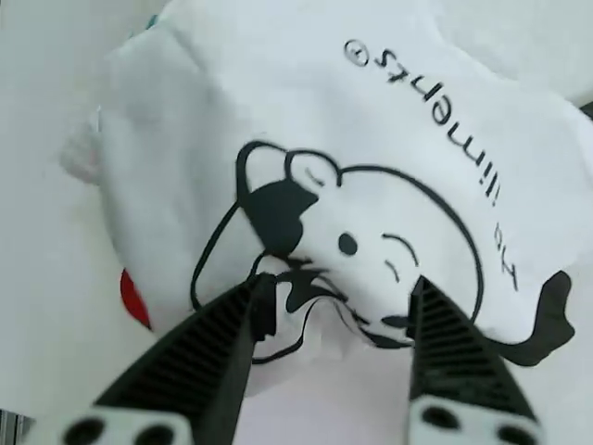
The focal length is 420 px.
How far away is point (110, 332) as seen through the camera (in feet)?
1.088

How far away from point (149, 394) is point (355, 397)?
0.760 ft

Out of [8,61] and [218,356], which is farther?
[8,61]

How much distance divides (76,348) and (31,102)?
200mm

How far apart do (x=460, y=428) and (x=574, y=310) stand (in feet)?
0.748

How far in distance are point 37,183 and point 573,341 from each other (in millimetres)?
399

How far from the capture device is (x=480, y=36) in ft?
0.827

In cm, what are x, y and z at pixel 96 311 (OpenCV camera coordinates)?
(-15.8, 7.0, 33.3)

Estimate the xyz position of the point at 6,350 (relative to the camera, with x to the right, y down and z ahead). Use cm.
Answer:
(-25.0, 11.0, 35.9)

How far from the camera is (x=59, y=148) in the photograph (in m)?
0.331

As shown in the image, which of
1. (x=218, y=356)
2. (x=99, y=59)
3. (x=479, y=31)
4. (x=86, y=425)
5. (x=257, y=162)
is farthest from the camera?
(x=99, y=59)

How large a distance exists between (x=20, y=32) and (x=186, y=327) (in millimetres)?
350

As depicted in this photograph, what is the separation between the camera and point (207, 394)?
3.39 inches

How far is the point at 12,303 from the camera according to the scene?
0.354m

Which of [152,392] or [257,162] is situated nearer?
[152,392]

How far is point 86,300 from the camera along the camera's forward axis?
33.5 centimetres

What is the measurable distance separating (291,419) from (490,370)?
24.4cm

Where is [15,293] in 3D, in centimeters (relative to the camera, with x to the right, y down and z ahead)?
(-23.6, 5.9, 35.2)

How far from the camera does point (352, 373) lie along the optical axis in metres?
0.285

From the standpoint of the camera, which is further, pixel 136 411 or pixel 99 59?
pixel 99 59

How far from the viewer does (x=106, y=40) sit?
1.029 feet

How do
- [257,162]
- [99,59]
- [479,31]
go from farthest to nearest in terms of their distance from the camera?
1. [99,59]
2. [479,31]
3. [257,162]

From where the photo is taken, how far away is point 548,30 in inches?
9.58
